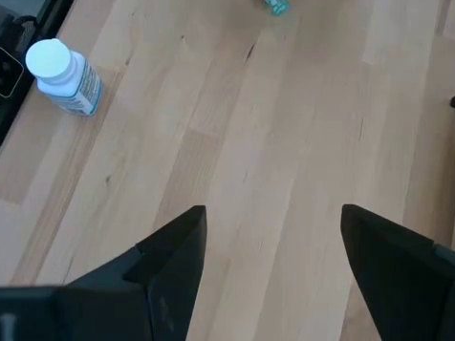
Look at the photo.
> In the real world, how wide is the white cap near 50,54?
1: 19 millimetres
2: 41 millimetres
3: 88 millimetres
2: 41 millimetres
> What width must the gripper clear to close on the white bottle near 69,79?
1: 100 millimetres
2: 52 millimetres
2: 52 millimetres
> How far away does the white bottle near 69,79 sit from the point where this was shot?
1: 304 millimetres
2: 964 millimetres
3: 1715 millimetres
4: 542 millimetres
1: 304 millimetres
